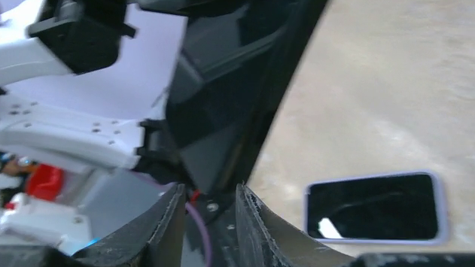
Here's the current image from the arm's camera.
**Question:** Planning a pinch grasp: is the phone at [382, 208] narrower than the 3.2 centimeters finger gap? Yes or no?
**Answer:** no

